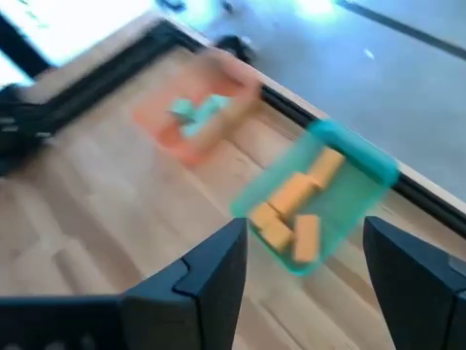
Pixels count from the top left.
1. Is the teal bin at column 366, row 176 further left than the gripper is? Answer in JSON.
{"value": false}
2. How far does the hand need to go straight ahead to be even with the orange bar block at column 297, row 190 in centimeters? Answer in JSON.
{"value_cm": 29.8}
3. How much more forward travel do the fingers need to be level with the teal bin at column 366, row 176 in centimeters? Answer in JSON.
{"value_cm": 32.6}
